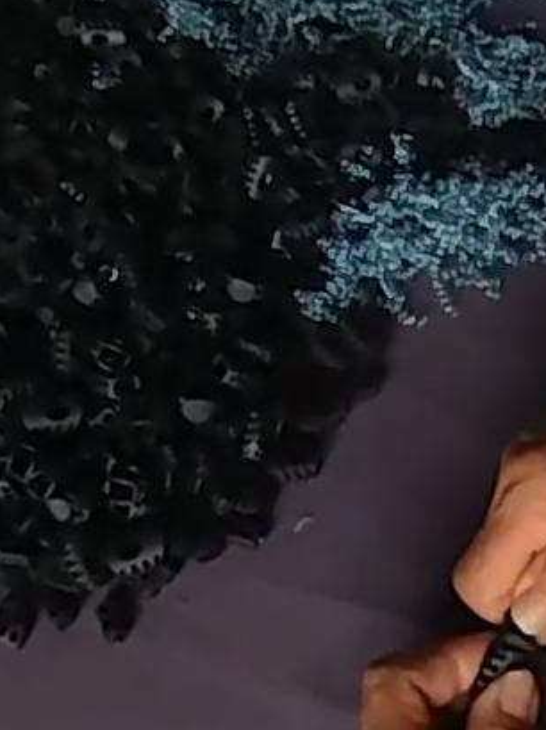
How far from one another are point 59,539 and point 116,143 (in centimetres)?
17.3

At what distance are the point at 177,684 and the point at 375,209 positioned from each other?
0.215 meters

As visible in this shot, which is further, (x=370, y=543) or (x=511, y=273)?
(x=511, y=273)

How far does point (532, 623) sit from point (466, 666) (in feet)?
0.080

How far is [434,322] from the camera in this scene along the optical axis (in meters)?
0.466

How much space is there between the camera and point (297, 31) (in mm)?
557

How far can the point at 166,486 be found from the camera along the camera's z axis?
0.409m

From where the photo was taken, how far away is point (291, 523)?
419 millimetres

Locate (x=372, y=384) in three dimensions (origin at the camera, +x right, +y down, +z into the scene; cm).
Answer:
(4.1, 0.7, 44.4)

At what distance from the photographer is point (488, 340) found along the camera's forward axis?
46.4cm

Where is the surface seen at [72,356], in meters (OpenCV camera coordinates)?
(-0.078, -0.004, 0.423)

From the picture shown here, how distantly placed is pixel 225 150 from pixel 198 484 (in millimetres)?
157

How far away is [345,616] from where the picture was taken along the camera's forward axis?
40.3 centimetres

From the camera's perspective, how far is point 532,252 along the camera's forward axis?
1.578 ft

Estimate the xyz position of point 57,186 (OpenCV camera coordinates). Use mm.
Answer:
(-91, -76, 457)

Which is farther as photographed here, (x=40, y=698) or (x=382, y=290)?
(x=382, y=290)

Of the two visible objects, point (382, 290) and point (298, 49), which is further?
point (298, 49)

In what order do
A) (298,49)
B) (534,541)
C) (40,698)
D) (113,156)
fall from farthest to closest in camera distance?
(298,49)
(113,156)
(40,698)
(534,541)

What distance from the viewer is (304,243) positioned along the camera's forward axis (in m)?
0.480

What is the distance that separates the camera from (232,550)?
0.414 m

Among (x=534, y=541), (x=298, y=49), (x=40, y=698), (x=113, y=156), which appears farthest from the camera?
(x=298, y=49)

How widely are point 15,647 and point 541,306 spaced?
254 mm

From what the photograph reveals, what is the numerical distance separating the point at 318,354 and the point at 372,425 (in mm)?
38
